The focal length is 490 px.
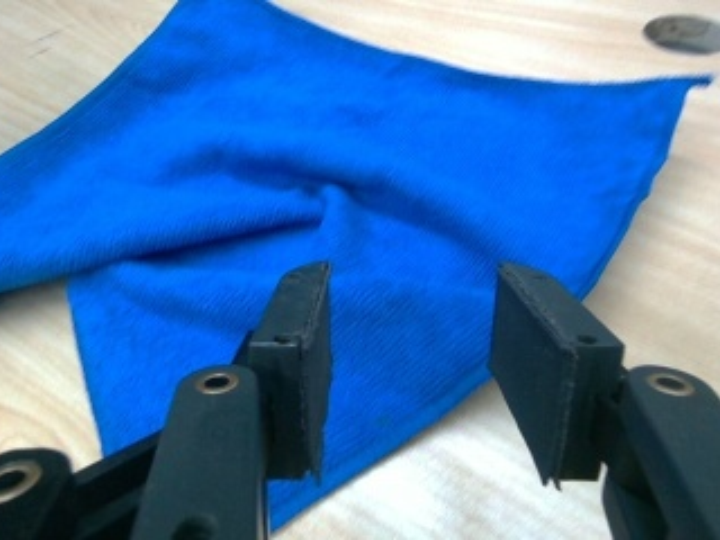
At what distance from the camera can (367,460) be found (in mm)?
153

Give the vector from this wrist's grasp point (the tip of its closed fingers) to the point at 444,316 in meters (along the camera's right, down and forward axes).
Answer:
(0.019, 0.010, 0.064)

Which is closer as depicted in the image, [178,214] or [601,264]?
[601,264]

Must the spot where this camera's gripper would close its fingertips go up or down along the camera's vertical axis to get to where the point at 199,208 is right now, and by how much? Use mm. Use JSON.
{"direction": "up", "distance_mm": 33}

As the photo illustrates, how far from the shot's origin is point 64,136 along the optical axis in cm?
27.7

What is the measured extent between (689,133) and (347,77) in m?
0.184

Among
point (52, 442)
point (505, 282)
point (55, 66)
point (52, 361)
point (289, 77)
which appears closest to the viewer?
point (505, 282)

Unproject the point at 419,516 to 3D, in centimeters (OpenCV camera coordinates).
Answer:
(1.8, 7.3, 14.4)

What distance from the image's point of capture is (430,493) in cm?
14.7

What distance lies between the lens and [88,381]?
180 mm

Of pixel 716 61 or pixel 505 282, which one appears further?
pixel 716 61

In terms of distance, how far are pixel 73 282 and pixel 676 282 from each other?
24.2 cm

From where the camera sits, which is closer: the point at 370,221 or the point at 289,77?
the point at 370,221

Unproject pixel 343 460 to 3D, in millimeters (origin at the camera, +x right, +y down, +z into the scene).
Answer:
(-5, 60, 153)

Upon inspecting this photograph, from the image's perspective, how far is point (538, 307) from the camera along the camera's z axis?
0.081 m

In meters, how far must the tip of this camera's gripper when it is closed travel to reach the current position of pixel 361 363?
0.064

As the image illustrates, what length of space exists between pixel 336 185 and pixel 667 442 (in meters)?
0.180

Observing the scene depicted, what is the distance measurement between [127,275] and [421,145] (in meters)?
0.148

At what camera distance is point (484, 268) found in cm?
19.2

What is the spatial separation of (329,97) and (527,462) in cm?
21.5

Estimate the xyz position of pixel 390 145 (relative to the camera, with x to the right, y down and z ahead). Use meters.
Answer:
(0.015, -0.062, 0.244)

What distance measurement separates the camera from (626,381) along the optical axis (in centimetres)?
6.7

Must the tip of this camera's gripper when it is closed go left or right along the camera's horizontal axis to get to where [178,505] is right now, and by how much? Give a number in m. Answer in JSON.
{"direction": "left", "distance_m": 0.029}

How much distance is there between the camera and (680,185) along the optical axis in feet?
0.706

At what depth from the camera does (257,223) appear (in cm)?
21.0

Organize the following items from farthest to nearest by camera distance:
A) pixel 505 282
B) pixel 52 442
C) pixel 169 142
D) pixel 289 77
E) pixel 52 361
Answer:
pixel 289 77 > pixel 169 142 > pixel 52 361 > pixel 52 442 > pixel 505 282

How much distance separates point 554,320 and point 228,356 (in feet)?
0.436
